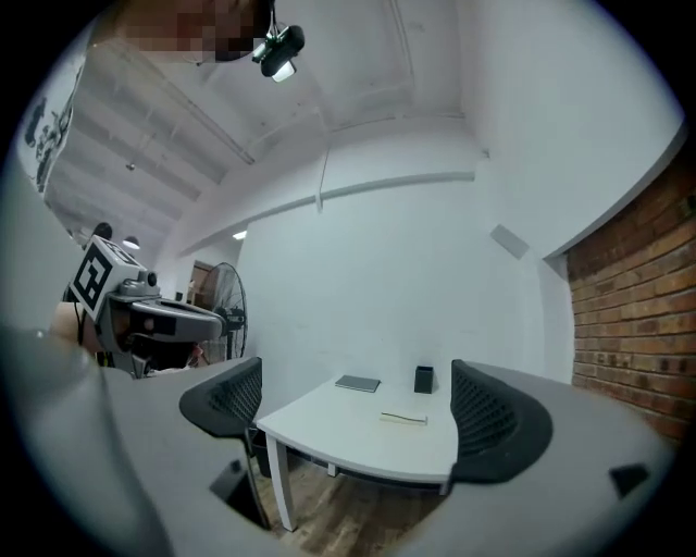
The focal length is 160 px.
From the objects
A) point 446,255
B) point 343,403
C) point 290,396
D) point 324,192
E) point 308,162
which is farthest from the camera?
point 308,162

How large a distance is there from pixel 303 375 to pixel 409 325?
2.751 feet

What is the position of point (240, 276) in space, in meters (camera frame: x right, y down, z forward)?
(-1.236, -0.029, 1.661)

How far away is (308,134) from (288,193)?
3.888 feet

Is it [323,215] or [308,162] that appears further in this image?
[308,162]

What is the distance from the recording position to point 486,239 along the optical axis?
2.889ft

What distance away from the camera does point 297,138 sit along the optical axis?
78.60 inches

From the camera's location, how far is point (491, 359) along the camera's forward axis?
0.710 meters

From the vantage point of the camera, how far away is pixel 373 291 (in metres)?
1.076

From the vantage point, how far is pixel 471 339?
0.785 meters

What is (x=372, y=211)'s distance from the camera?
124.2 centimetres

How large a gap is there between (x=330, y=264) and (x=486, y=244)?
3.632 feet

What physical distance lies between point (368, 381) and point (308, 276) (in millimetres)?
871

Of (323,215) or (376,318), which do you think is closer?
(376,318)

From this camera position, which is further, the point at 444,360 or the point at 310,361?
the point at 310,361

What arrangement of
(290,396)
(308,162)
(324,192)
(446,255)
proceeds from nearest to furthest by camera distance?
(446,255) < (290,396) < (324,192) < (308,162)

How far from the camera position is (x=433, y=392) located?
72.5cm

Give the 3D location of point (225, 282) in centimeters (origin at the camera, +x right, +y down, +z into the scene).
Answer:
(-87.7, 2.0, 99.8)

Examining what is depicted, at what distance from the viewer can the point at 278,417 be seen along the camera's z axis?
47.2 cm

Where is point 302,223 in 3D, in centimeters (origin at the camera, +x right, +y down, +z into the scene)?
(-45.3, -53.1, 148.8)

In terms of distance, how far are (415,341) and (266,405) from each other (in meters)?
1.362

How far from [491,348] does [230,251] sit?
12.460 feet

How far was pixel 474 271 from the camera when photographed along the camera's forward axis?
2.859ft
